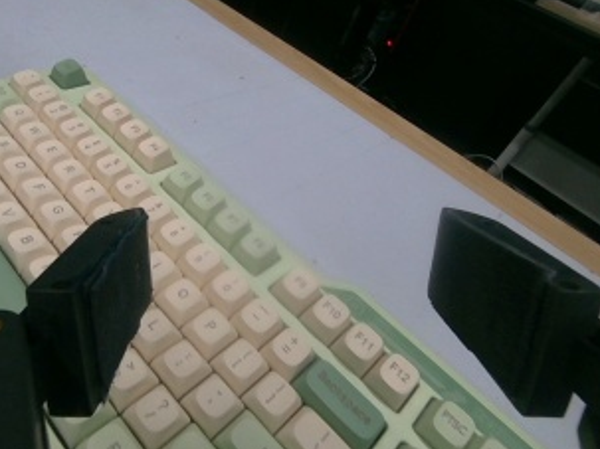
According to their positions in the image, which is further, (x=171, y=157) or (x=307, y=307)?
(x=171, y=157)

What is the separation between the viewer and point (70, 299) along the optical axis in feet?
0.204

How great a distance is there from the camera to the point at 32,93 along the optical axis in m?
0.240

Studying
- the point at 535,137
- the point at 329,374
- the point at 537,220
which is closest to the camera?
the point at 329,374

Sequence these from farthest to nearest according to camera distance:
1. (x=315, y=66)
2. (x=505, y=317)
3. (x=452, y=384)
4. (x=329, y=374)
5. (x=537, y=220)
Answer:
(x=315, y=66) → (x=537, y=220) → (x=452, y=384) → (x=329, y=374) → (x=505, y=317)

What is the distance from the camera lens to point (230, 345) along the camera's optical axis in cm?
17.6

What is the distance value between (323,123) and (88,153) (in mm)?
235

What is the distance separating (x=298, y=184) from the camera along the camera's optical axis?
32.3 cm

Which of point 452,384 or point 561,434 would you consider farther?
point 561,434

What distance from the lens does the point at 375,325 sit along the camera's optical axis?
0.677 feet

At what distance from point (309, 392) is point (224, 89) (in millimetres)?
300

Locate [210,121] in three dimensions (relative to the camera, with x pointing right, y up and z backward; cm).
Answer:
(-7.3, 8.4, -34.5)

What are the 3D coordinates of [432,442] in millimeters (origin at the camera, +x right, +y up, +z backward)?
(51, -85, -174)

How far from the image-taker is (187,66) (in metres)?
0.400

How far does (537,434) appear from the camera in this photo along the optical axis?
238mm

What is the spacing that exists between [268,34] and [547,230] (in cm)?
40.3

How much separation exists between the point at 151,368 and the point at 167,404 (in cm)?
1.8

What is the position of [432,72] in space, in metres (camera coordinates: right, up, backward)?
(0.506, 0.589, -1.715)

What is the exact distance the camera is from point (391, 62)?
1841 millimetres

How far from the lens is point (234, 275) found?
0.636 feet

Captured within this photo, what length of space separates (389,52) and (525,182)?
2.478ft

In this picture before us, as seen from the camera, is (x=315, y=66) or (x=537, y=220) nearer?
(x=537, y=220)

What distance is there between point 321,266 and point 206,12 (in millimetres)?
411
